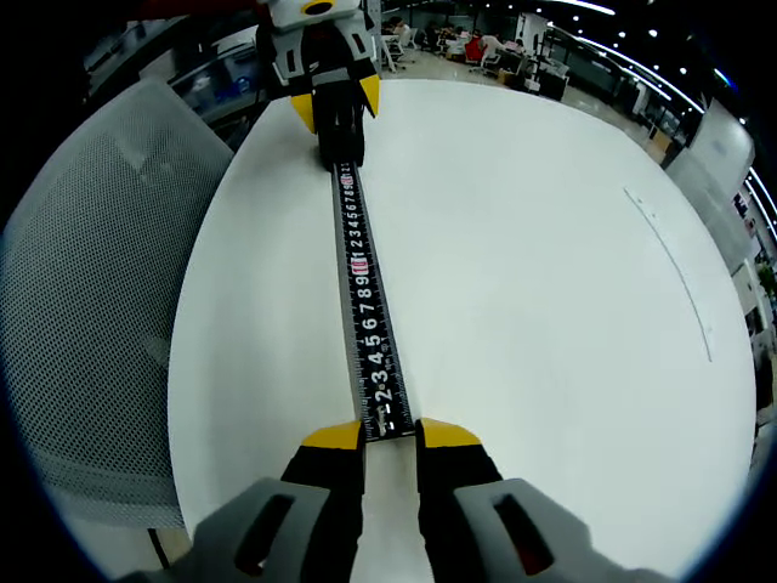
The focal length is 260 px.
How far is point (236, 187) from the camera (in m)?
0.232
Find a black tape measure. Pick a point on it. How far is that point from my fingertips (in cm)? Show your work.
Where the fingertips would meet: pixel (400, 417), depth ≈ 12.5 cm
Black tape measure: pixel (376, 371), depth ≈ 13.0 cm
Forward = object depth − fingertip depth = 13.0 − 12.5 = 0.5 cm
Right of the fingertips ≈ -1.2 cm
Down from the fingertips ≈ -2.5 cm
Distance = √(forward² + right² + down²) = √(0.5² + (-1.2)² + (-2.5)²) = 2.8 cm
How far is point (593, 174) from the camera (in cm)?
26.7
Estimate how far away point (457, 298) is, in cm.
16.5
